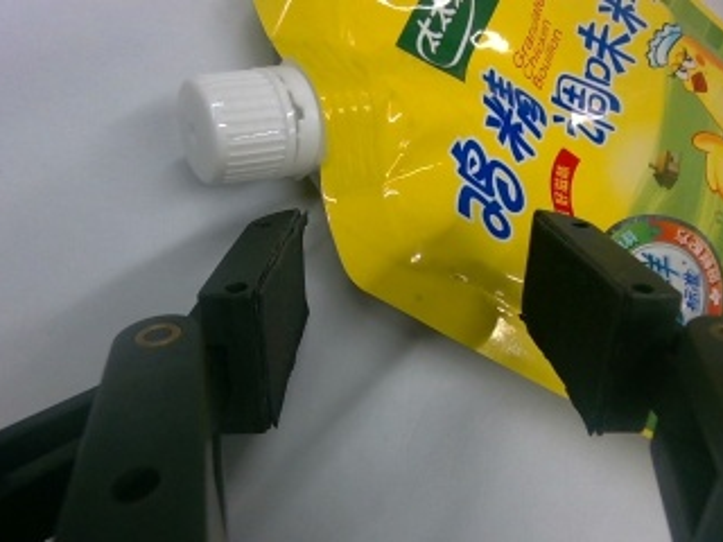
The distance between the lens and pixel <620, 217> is 13 centimetres.
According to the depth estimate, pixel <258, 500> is 10 centimetres from the camera.
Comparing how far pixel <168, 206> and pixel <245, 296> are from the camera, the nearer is pixel <245, 296>.
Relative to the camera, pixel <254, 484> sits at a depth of 10 centimetres.
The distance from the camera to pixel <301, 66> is 9 centimetres.
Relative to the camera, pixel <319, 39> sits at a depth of 10 centimetres.
